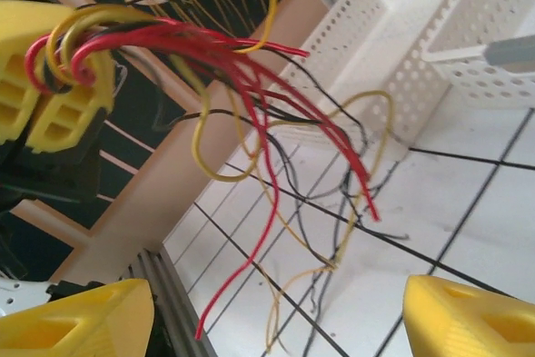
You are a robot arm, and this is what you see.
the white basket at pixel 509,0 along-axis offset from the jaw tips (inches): 13.1
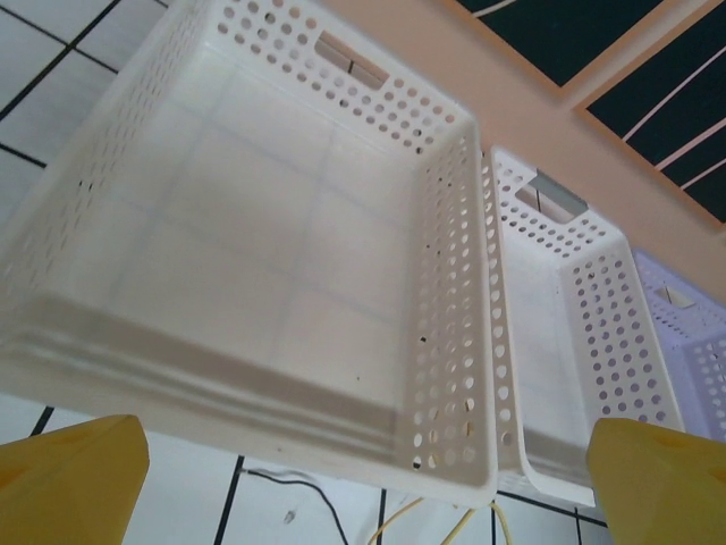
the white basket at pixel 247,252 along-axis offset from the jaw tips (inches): 8.6
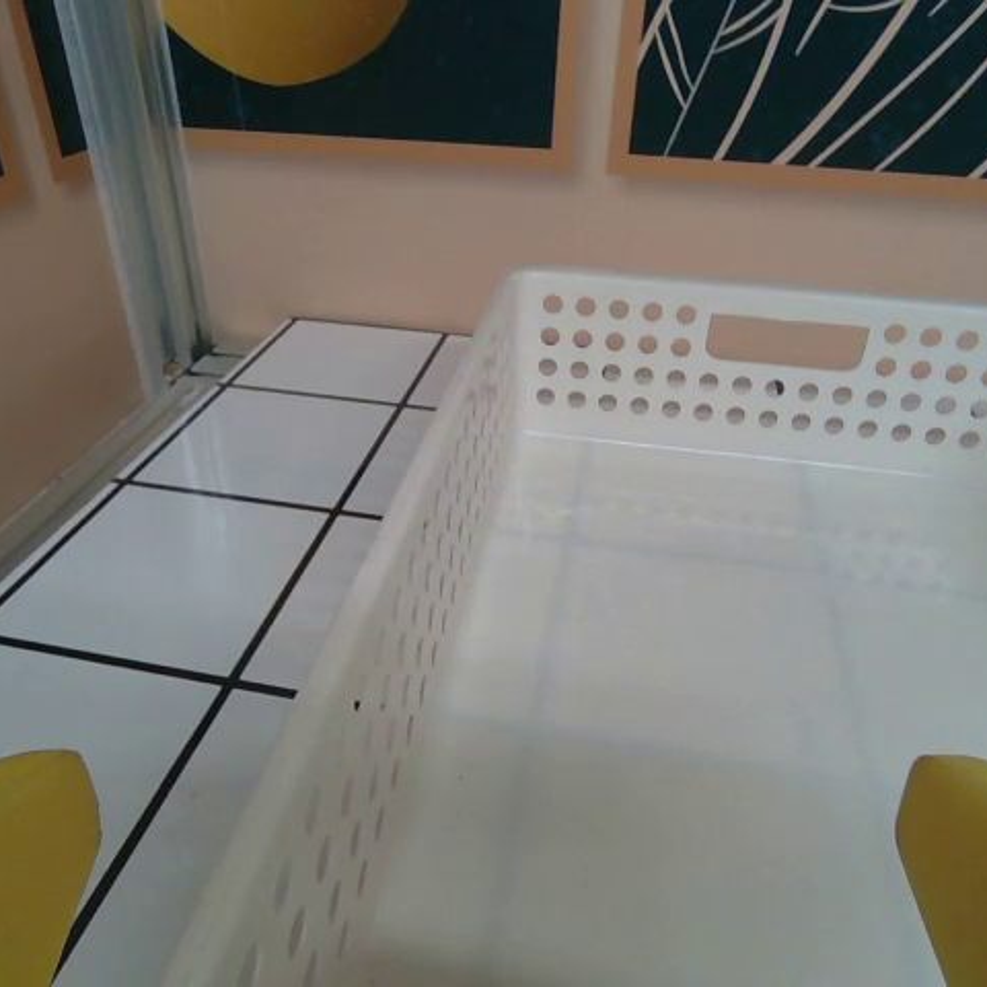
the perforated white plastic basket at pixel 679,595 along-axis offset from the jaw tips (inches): 7.3
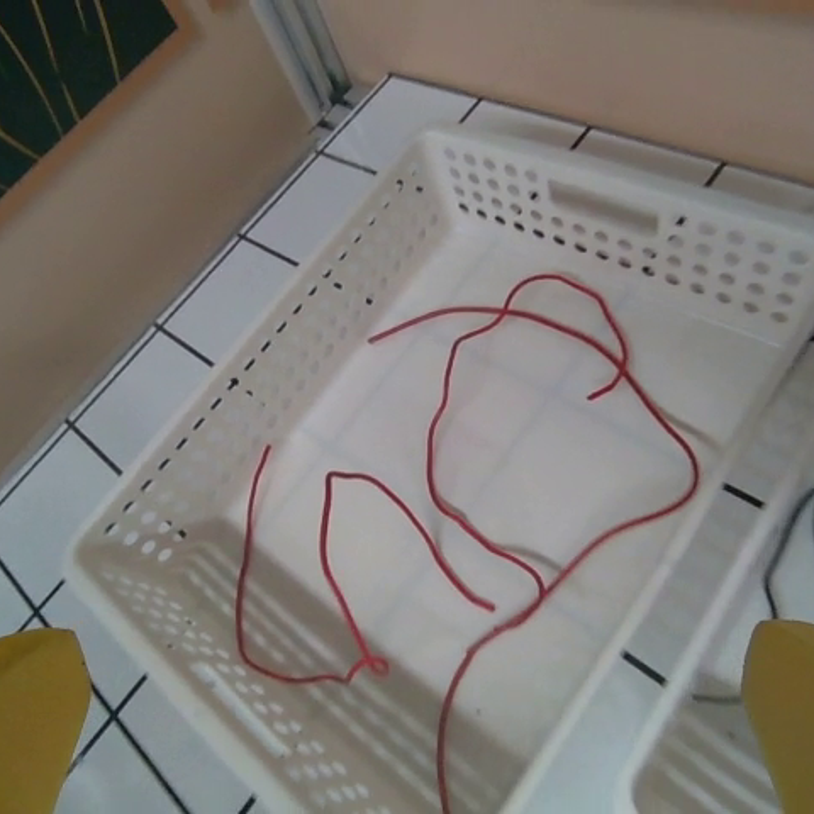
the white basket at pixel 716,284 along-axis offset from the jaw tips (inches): 11.2
